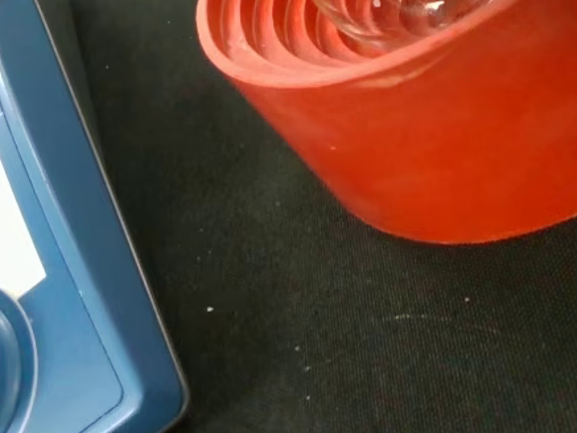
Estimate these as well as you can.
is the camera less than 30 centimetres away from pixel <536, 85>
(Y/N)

Y

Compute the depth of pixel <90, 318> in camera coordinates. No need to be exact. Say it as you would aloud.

fifteen centimetres

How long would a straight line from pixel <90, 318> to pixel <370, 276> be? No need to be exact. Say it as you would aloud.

six centimetres

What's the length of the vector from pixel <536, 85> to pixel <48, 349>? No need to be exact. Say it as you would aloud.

ten centimetres

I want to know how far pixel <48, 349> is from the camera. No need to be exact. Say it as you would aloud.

sixteen centimetres

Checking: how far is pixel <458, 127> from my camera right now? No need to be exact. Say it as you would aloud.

thirteen centimetres

